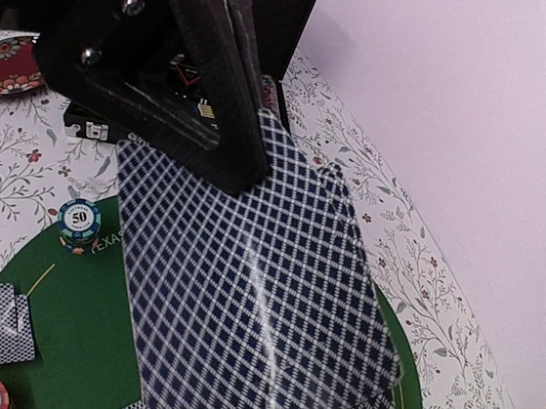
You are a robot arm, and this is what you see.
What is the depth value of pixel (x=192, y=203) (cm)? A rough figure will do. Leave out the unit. 9
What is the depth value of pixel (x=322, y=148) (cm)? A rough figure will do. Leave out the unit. 54
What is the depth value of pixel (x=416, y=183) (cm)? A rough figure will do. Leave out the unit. 56
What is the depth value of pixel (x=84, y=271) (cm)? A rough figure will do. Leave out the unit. 27
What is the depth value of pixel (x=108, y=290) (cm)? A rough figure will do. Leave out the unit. 27
